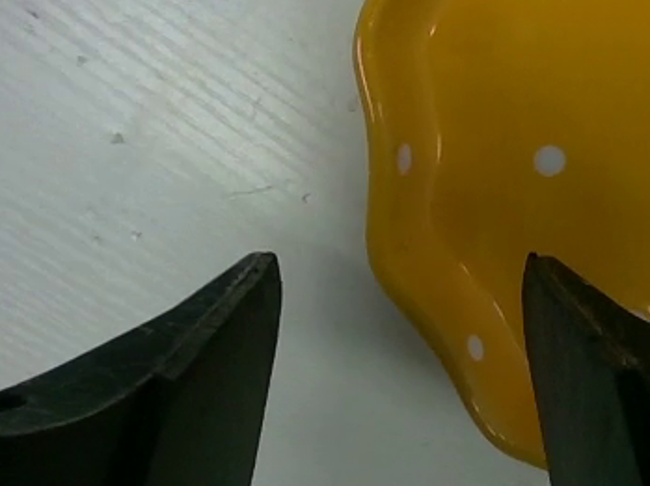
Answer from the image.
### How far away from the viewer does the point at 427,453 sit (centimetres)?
About 19.9 centimetres from the camera.

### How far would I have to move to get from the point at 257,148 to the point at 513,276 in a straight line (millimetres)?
I'd say 68 millimetres.

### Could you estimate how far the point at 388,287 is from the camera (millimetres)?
It's roughly 160 millimetres from the lens.

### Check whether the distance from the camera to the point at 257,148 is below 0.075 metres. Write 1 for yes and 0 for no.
0

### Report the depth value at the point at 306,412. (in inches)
About 7.9 inches from the camera.

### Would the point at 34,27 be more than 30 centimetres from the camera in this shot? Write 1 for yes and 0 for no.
0

